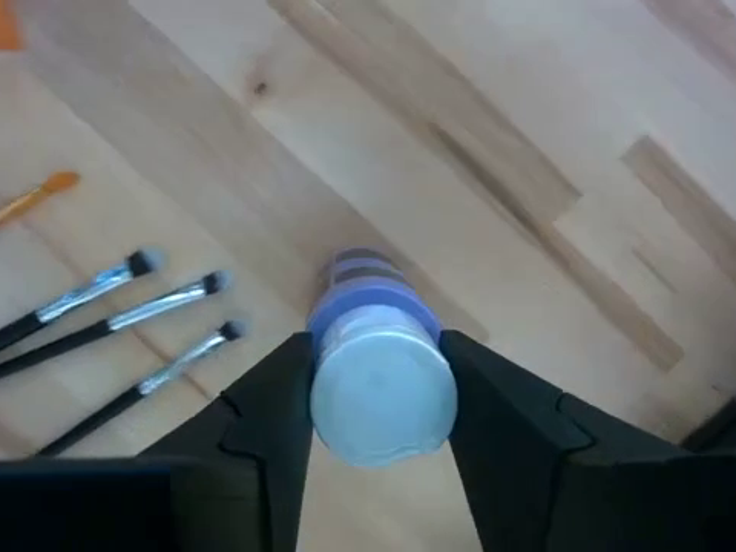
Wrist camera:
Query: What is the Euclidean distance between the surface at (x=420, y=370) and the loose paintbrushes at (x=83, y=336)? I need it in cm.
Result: Best guess: 15.8 centimeters.
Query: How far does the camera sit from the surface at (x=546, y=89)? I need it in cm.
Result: 17.4 centimeters or so.
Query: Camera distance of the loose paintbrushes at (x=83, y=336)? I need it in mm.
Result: Roughly 189 millimeters.
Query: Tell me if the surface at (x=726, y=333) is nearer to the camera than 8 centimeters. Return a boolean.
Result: false
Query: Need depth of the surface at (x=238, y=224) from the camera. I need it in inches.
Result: Close to 7.2 inches.
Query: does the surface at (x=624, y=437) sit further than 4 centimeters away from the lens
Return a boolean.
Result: true
